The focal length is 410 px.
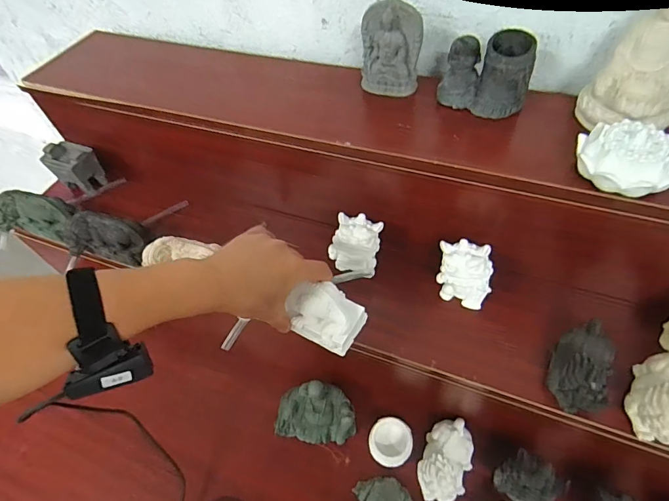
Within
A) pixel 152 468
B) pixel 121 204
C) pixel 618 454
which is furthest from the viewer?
pixel 121 204

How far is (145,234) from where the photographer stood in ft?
2.247

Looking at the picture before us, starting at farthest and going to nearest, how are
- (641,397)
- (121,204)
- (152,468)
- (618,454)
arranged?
1. (121,204)
2. (152,468)
3. (618,454)
4. (641,397)

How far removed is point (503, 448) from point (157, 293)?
629 mm

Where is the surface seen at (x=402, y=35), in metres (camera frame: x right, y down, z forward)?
(0.095, -0.303, 0.570)

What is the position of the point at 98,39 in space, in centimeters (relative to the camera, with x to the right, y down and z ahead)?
(-49.0, -43.9, 84.3)

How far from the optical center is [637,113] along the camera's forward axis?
1.600 ft

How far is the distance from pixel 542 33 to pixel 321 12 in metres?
0.347

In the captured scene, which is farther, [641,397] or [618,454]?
[618,454]

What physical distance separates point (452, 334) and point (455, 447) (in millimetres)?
181

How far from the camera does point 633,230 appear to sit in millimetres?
597

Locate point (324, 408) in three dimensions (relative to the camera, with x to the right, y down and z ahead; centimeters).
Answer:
(-1.6, 26.2, 67.3)

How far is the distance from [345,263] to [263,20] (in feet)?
1.535

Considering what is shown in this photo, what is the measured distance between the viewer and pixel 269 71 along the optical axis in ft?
2.691

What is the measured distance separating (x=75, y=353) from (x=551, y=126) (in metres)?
0.639

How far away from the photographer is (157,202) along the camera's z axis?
2.801 feet

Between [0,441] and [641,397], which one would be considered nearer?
[641,397]

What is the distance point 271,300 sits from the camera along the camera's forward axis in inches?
17.23

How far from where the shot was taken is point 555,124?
58.2cm

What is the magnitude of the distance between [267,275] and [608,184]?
391mm

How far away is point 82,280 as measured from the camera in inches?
13.55

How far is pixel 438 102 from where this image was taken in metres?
0.613

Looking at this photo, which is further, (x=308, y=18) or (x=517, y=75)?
(x=308, y=18)
